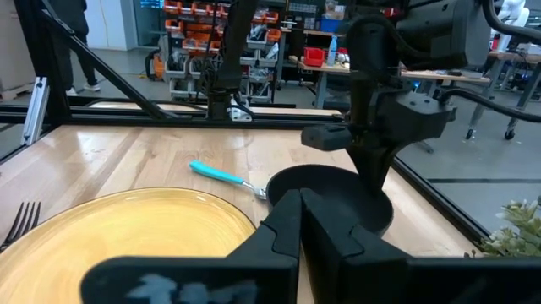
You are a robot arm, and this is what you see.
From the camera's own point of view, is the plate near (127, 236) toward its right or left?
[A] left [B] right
[A]
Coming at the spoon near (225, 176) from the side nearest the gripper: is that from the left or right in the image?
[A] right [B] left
[A]
